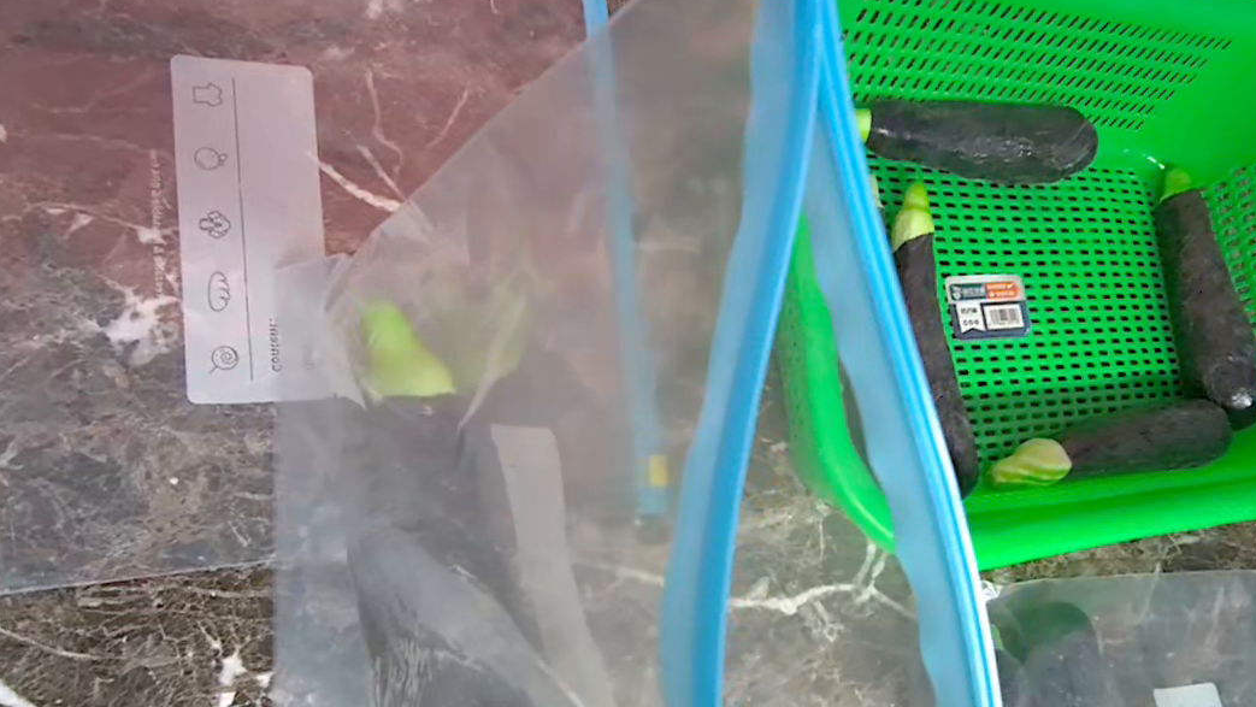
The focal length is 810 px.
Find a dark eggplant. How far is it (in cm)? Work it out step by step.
Pixel: (1220, 352)
Endpoints: (1167, 195), (1244, 427)
Size in the image = √((1244 - 1167)² + (427 - 195)²) = 244 px
Real size ≈ 15.2 cm
Distance from the camera = focal length × real size / size in the image = 810 × 15.2 / 244 = 50.5 cm
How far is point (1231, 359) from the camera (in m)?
0.486
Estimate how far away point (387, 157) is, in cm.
36.5
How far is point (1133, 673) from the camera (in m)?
0.443
